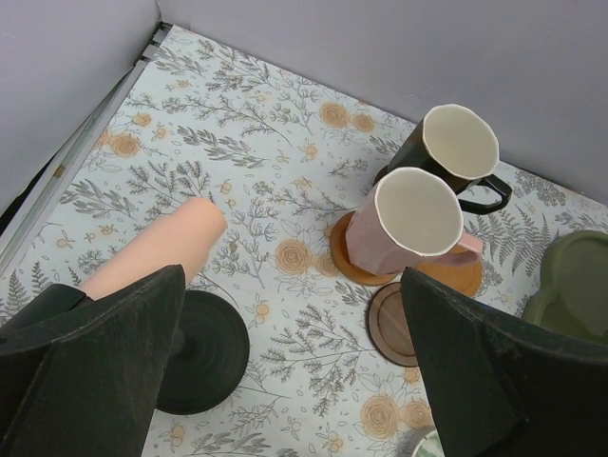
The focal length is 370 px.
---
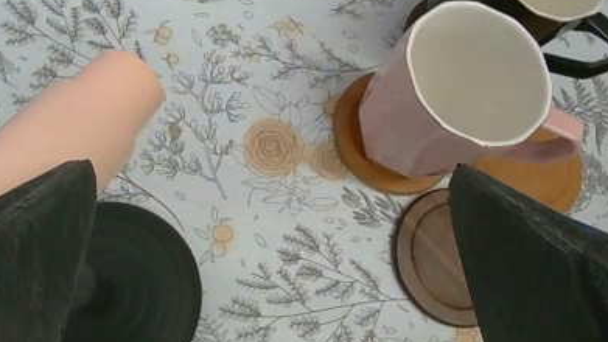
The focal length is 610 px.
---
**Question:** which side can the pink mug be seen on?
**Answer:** right

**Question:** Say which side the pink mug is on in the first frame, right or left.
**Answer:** right

